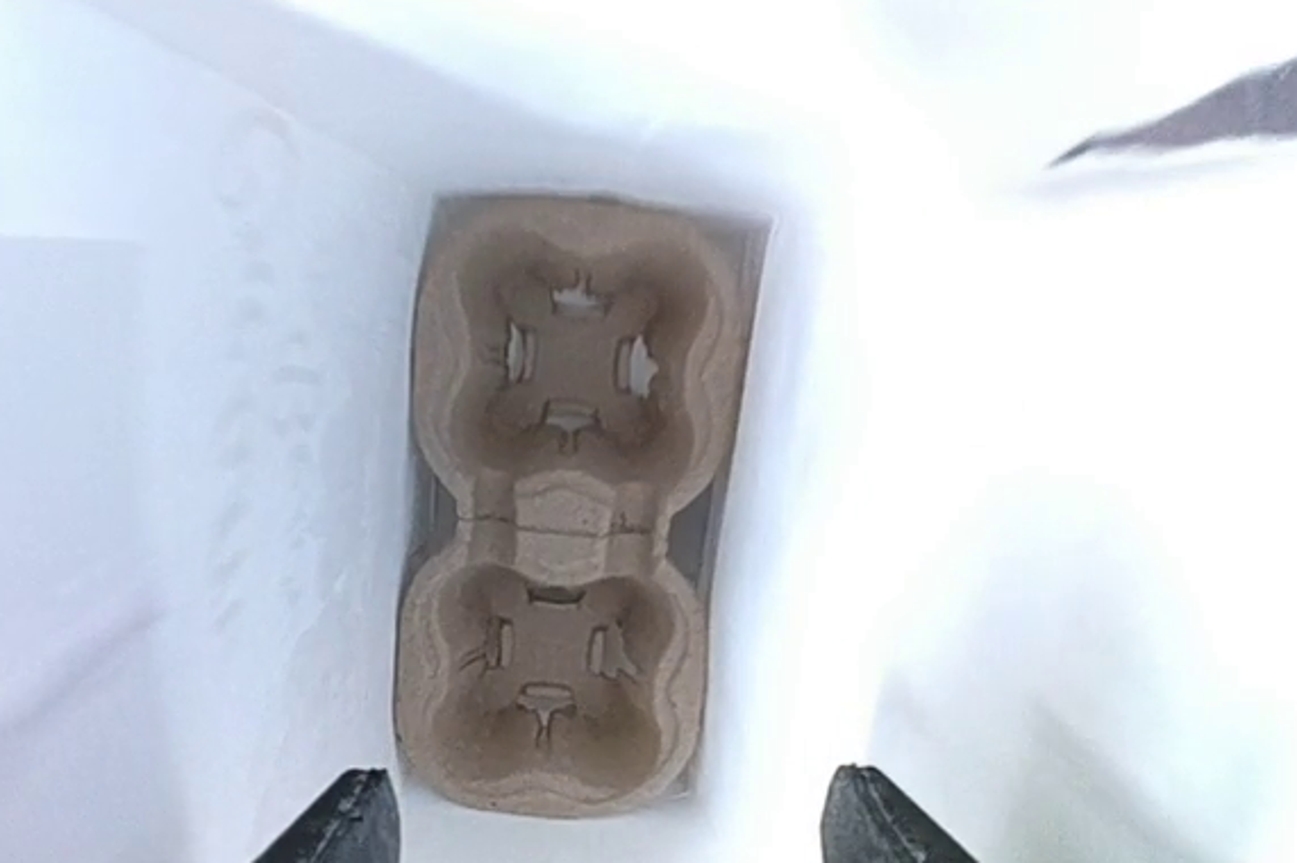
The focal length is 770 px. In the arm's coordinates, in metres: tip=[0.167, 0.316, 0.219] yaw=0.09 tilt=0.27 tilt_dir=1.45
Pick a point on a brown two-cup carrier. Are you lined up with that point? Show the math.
Brown two-cup carrier: pixel (564, 514)
Where the gripper would land: (578, 504)
Error right in the image ≈ -0.004 m
Error up in the image ≈ -0.003 m
Image right, in the arm's axes = (cos(yaw), sin(yaw)) = (cos(0.09), sin(0.09)) = (0.996, 0.090)
Image up, in the arm's axes = (-sin(yaw), cos(yaw)) = (-0.090, 0.996)
Move = error right × image right + error up × image up = -0.004 × (0.996, 0.090) + (-0.003) × (-0.090, 0.996) = (-0.004, -0.003) m
Goal = tip + move = (0.167, 0.316) + (-0.004, -0.003) = (0.163, 0.313) m
Length of the move = √((-0.004)² + (-0.003)²) = 0.005 m
Lined up (within 0.02 m)? 0.005 < 0.02, so yes
